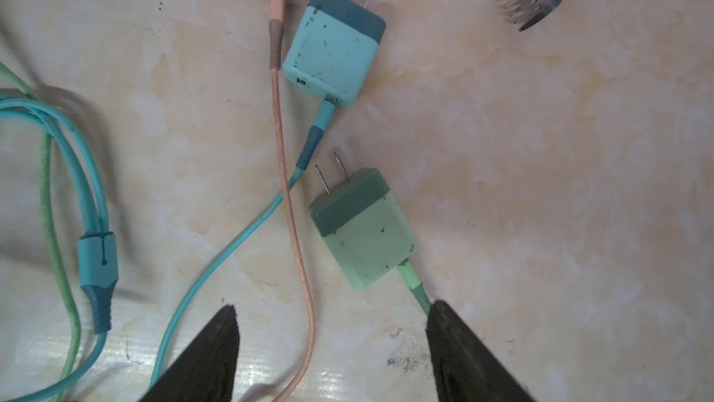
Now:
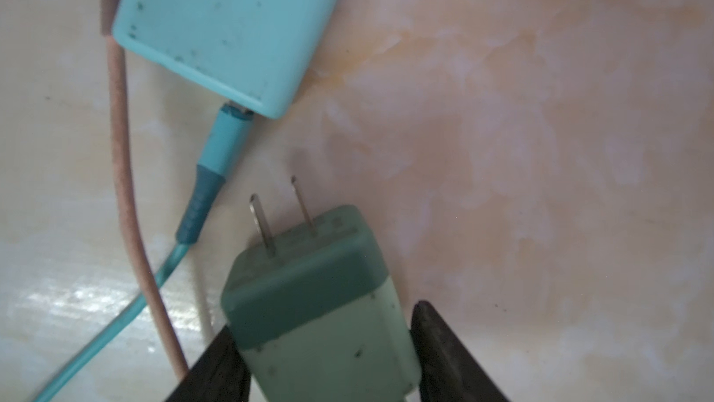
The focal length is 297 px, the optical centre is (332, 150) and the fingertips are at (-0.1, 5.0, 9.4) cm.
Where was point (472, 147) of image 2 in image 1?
[445, 128]
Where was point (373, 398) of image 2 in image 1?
[394, 255]
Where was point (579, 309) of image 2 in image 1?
[519, 225]
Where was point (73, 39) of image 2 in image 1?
[243, 72]
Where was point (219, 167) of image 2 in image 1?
[323, 126]
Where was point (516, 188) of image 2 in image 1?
[472, 151]
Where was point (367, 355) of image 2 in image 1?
[387, 230]
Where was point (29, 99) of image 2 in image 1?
[220, 101]
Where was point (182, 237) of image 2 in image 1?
[299, 165]
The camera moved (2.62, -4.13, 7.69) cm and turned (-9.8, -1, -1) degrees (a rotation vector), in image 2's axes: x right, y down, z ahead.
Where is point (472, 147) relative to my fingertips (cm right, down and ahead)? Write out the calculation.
In image 1: (445, 128)
Lens distortion: small
Without the rotation = (445, 128) rotated by (9.8, 1, 1) degrees = (455, 78)
Parallax in y = 78 − 147 = -69 px
Pixels from centre = 78 − 150 = -72 px
Depth = (focal length × move down − pixels from centre × move ahead) / parallax = (297 × (-4.13) − (-72) × 7.69) / (-69) = (-1226.61 − (-553.68)) / (-69) = -672.93 / (-69) = 9.8 cm
Right of the camera = (x − centre x) × depth / focal length = (472 − 332) × 9.8 / 297 = 4.6 cm
Down from the camera = (y − centre y) × depth / focal length = (147 − 150) × 9.8 / 297 = -0.1 cm
From the fingertips = (right, down, depth) − fingertips = (4.6, -0.1, 9.8) − (-0.1, 5.0, 9.4) = (4.7, -5.1, 0.4) cm
Between the fingers? no
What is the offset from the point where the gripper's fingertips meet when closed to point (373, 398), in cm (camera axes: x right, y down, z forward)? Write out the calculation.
In image 1: (394, 255)
Lens distortion: small
Without the rotation = (394, 255) rotated by (9.8, 1, 1) degrees = (395, 202)
Parallax in y = 202 − 398 = -196 px
Pixels from centre = 202 − 150 = 52 px
Depth = (focal length × move down − pixels from centre × move ahead) / parallax = (297 × (-4.13) − 52 × 7.69) / (-196) = (-1226.61 − 399.88) / (-196) = -1626.49 / (-196) = 8.3 cm
Right of the camera ≈ 1.2 cm
Down from the camera ≈ 6.5 cm
From the fingertips = (right, down, depth) − fingertips = (1.2, 6.5, 8.3) − (-0.1, 5.0, 9.4) = (1.3, 1.5, -1.1) cm
Between the fingers? yes
